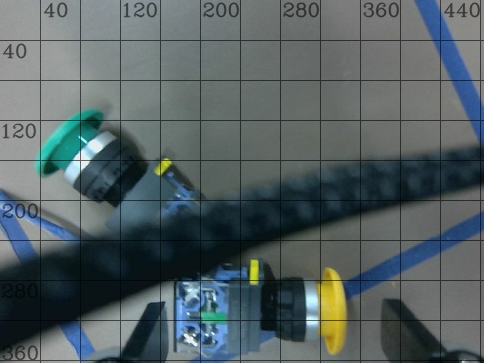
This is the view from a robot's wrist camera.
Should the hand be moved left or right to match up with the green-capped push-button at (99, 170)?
left

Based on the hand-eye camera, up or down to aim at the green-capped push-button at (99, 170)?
up

